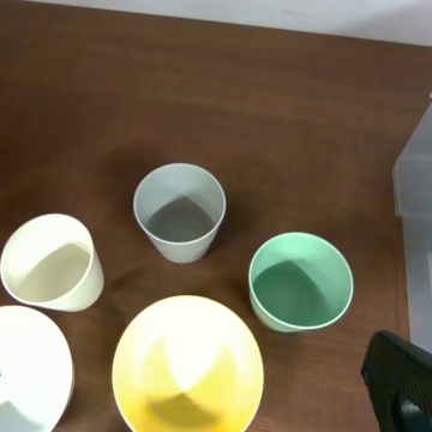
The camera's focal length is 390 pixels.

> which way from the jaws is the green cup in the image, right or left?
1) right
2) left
1) right
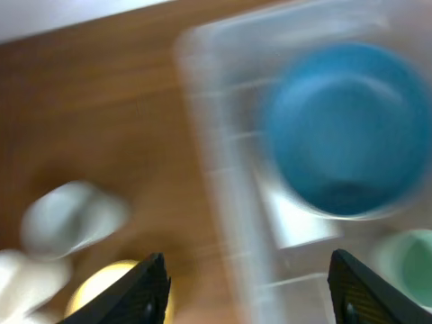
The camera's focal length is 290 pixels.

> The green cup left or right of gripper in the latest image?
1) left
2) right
2) right
